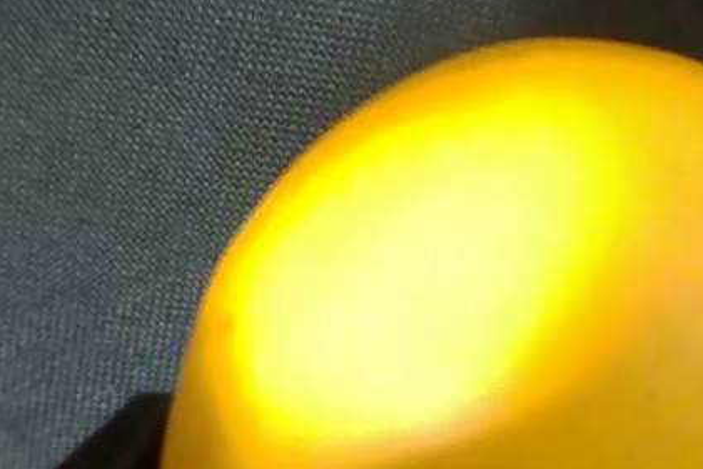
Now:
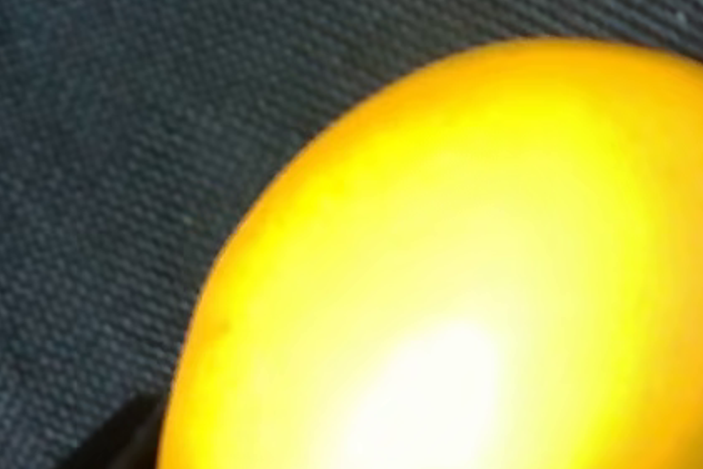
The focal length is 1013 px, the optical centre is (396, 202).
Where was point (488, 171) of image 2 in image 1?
moved
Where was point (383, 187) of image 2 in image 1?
moved
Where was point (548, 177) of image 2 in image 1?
moved
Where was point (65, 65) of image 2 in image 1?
out of view
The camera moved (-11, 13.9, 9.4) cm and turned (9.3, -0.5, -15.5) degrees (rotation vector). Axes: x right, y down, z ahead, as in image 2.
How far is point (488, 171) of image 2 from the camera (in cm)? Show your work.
Match in image 1: it moved, so can't triangulate
Depth ≈ 8.3 cm
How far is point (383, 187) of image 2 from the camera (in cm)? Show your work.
Match in image 1: it moved, so can't triangulate
Depth ≈ 8.5 cm
